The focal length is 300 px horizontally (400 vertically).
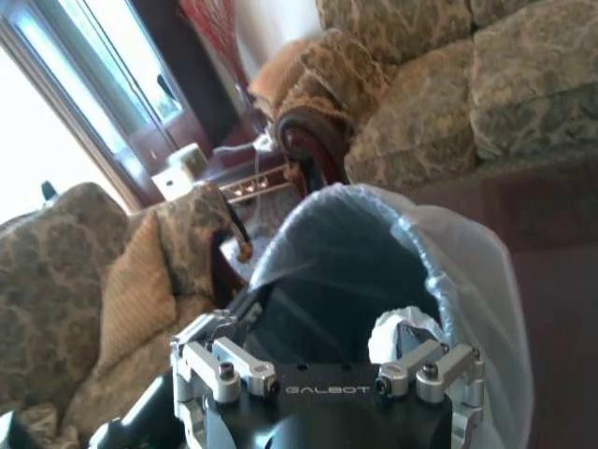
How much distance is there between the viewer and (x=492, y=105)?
1.023m

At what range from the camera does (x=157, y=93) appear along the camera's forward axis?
244.3 cm

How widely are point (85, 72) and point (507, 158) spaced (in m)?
3.246

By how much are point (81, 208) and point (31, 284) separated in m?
0.332

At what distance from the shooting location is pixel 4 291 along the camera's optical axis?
1273mm

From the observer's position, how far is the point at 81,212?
1496 mm

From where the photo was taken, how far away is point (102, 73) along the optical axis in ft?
8.522

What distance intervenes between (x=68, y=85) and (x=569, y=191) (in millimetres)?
3759

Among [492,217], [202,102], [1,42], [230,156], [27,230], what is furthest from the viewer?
[1,42]

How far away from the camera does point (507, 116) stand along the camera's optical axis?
1002 millimetres

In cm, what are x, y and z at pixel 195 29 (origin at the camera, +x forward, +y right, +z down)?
(243.6, -85.9, -121.5)

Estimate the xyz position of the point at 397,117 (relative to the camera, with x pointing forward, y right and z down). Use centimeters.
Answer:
(127.8, 40.5, -35.7)

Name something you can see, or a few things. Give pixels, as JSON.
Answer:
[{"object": "crumpled white paper", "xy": [383, 341]}]

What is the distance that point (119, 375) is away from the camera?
1.169 metres

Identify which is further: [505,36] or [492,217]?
[505,36]

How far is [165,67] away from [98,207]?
1051mm

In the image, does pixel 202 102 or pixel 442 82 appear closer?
pixel 442 82

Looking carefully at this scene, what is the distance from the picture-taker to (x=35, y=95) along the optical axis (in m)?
2.978
